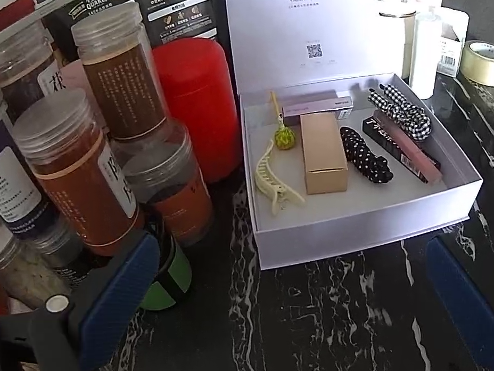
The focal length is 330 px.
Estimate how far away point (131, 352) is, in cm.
22.1
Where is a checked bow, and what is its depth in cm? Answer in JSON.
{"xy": [403, 112], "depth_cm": 38.5}
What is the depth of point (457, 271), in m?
0.083
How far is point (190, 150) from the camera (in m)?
0.285
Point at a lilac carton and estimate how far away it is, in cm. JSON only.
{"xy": [318, 105], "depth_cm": 40.8}
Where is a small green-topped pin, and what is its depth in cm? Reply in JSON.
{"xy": [284, 137], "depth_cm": 40.1}
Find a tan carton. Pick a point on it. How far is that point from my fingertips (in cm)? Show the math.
Where the fingertips would meet: at (288, 224), depth ≈ 13.1 cm
Tan carton: at (324, 154), depth ≈ 34.6 cm
Ahead = object depth - fingertip depth = 34.6 - 13.1 = 21.5 cm
Right of the fingertips ≈ 3.8 cm
Down from the fingertips ≈ -1.8 cm
Distance = √(ahead² + right² + down²) = √(21.5² + 3.8² + (-1.8)²) = 21.9 cm
